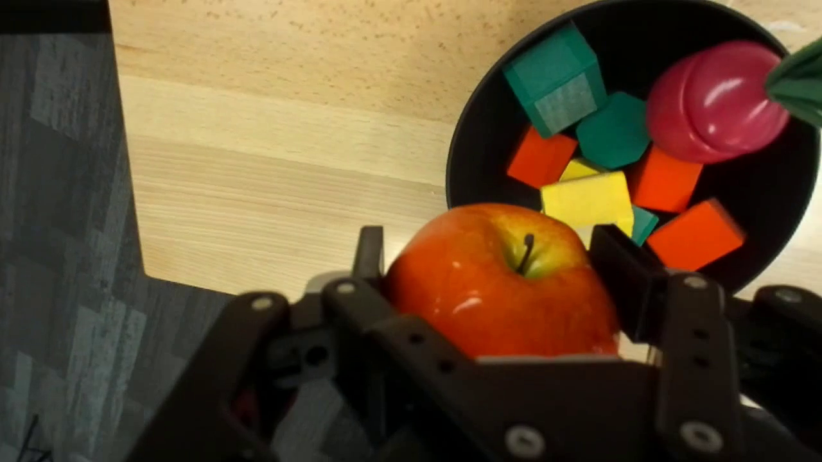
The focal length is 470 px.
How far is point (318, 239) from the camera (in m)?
0.354
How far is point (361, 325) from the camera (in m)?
0.099
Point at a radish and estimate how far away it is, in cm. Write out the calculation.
Pixel: (713, 103)
Edge pixels: (734, 40), (734, 158)
Size in the image = 158 − 40 = 118 px
True size ≈ 5.0 cm
Distance = focal length × true size / size in the image = 470 × 5.0 / 118 = 19.9 cm
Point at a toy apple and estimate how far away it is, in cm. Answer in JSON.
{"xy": [501, 288], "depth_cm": 13.2}
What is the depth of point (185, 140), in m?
0.344
